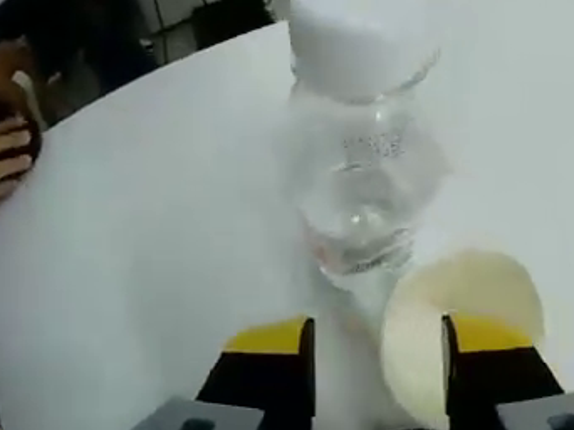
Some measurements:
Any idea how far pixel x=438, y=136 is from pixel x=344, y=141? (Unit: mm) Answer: Roughly 178 mm.
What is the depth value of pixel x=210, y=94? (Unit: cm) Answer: I'd say 29.4 cm.
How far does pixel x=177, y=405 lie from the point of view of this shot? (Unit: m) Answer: It's about 0.068 m away.
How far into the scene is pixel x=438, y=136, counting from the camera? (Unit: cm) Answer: Estimated at 23.6 cm.
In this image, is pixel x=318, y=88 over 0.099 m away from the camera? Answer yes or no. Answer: no
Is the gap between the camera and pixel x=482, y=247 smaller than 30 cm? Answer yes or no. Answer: yes
